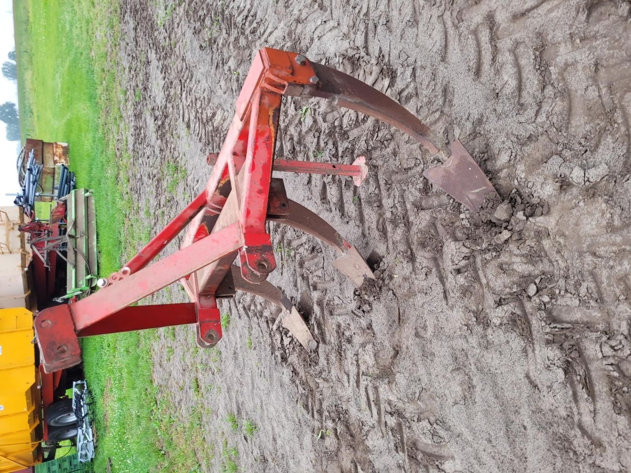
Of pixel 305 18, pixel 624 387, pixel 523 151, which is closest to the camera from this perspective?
pixel 624 387

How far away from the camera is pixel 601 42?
5.32 ft

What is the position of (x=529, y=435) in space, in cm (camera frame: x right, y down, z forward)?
(82, 76, 177)

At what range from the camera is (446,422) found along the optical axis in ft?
6.82

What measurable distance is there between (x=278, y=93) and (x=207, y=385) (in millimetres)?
3294

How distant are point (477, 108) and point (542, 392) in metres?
1.19

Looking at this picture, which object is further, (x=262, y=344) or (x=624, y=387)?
(x=262, y=344)

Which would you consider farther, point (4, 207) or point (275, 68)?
point (4, 207)

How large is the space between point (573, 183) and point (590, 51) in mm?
468

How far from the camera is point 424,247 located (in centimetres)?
225

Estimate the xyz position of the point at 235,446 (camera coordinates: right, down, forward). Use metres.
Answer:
(-0.63, 1.67, 3.68)

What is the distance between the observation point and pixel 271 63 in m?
1.51

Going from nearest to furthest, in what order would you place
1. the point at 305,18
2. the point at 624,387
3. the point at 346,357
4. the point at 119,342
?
the point at 624,387 < the point at 346,357 < the point at 305,18 < the point at 119,342

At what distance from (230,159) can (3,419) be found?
16.9 ft

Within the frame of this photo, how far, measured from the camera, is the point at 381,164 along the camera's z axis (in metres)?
2.51

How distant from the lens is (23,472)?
17.3 feet

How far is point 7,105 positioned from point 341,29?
17317 mm

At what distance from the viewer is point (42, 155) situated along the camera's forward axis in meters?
7.62

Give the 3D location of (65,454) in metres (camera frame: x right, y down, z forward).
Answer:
(-4.08, 3.56, 7.54)

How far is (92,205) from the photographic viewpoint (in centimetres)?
695

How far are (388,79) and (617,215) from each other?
133 cm

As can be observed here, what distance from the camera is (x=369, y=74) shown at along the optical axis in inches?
102
